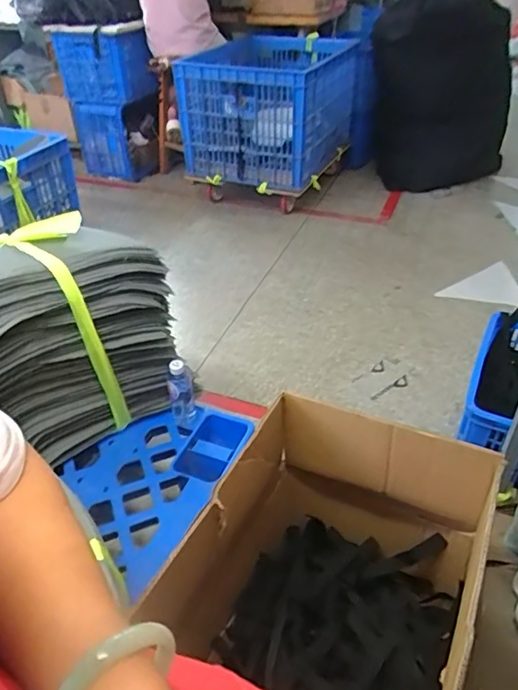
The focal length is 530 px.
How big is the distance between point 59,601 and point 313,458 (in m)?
0.651

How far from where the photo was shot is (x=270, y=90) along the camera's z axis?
206.2 centimetres

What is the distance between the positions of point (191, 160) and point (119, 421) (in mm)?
1530

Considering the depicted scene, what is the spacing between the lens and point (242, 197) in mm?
2425

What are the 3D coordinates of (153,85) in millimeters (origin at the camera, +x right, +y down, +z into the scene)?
(-509, -1252, 2550)

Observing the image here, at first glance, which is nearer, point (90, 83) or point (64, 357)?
point (64, 357)

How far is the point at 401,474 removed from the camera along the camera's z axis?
813 millimetres

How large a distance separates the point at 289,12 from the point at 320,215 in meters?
0.939

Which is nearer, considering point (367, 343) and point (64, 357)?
point (64, 357)

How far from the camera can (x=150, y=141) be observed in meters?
2.741

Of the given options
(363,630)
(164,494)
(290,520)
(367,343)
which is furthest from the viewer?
(367,343)

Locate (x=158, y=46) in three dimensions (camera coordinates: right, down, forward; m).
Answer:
(-0.440, -1.305, 2.313)

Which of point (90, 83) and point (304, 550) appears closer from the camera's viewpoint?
point (304, 550)

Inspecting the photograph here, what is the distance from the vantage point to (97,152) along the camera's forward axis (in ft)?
8.554

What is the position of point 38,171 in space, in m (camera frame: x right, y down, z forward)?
(-0.791, -0.623, 1.898)

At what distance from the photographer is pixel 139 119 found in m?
2.692

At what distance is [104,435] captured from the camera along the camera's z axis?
124.6 centimetres

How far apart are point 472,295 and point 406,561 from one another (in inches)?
48.78

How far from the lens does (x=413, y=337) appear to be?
1712 mm

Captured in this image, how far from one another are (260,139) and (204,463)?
1.528m

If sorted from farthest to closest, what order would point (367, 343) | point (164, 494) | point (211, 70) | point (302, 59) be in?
point (302, 59) → point (211, 70) → point (367, 343) → point (164, 494)

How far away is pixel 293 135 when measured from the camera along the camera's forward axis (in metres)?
2.115

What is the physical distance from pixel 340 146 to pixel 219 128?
591mm
